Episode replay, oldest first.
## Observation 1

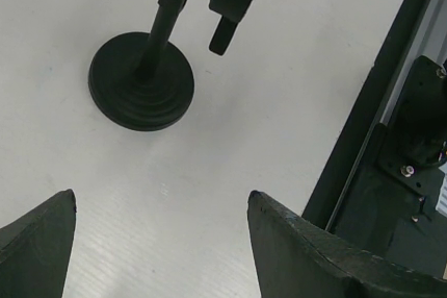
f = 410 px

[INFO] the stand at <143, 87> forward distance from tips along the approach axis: 231 mm
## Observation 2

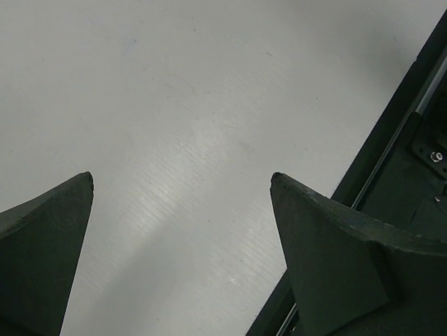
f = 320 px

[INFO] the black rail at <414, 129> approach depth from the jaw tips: 206 mm
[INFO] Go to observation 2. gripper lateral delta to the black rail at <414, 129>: 312 mm to the right
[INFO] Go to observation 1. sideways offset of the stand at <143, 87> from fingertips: 20 mm to the left
